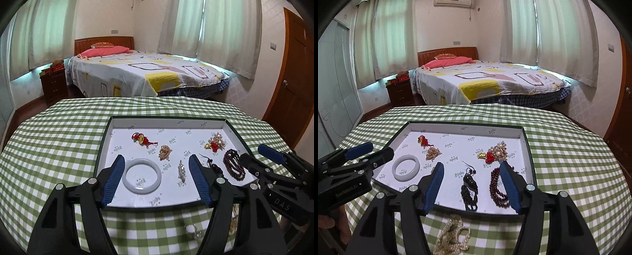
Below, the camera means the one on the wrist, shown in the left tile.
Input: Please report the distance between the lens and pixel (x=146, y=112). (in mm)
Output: ~367 mm.
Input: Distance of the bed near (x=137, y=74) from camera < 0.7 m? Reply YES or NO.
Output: YES.
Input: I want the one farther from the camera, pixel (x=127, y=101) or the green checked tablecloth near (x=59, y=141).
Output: Pixel (x=127, y=101).
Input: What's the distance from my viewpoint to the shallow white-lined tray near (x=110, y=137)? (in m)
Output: ~0.261 m.
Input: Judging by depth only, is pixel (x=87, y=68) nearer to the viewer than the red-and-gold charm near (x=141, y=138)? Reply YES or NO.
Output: NO.
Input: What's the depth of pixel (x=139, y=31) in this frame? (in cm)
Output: ~204.9 cm.
